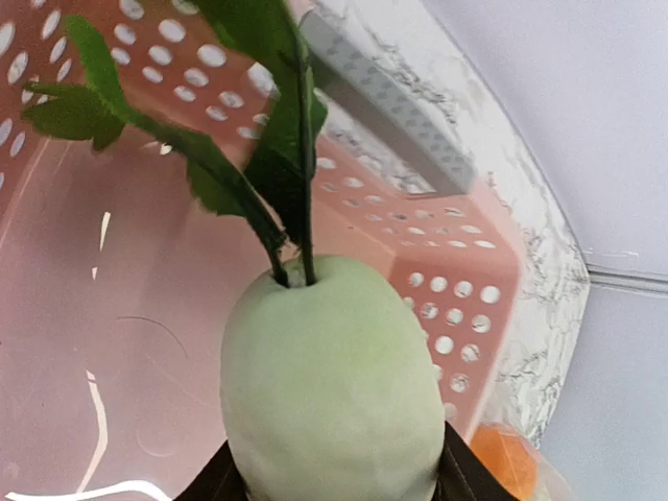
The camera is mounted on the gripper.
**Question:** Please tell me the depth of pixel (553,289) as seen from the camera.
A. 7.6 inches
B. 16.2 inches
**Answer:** B

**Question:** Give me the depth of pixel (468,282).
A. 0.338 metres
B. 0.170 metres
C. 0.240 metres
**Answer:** B

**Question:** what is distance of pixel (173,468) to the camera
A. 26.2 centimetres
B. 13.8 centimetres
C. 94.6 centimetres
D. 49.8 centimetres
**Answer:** B

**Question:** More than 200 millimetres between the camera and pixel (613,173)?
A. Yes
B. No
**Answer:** A

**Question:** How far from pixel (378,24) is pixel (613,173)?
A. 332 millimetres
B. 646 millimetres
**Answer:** A

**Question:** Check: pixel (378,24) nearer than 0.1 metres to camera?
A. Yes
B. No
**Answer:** B

